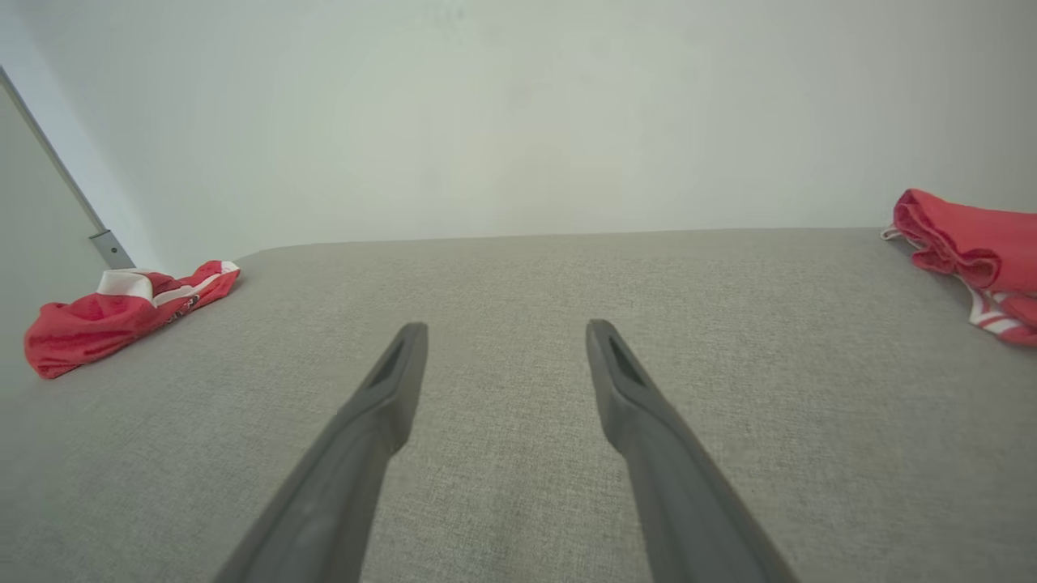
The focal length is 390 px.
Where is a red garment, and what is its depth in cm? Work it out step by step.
Position in the image: (81, 330)
Opposite edges: (110, 270), (144, 335)
Span in the image = √((144 - 110)² + (335 - 270)²) = 73 px
Physical span ≈ 6.8 cm
Distance = focal length · physical span / span in the image = 390 · 6.8 / 73 = 36.3 cm
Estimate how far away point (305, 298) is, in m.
0.384
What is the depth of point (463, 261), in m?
0.401
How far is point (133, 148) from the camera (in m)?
0.797
